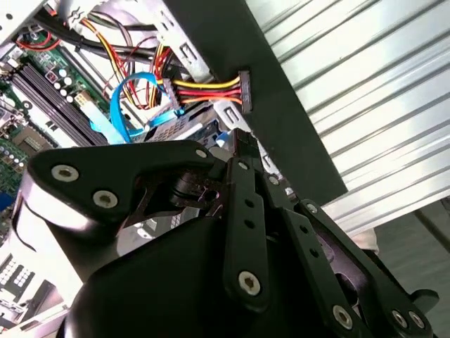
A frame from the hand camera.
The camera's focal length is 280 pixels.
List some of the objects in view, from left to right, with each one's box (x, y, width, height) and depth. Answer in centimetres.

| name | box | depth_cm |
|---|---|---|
| green motherboard | [0, 47, 109, 151] | 35.5 |
| black RAM slot | [12, 65, 96, 81] | 30.9 |
| multicolored power cable | [172, 76, 70, 29] | 17.1 |
| black power connector | [238, 70, 14, 44] | 15.2 |

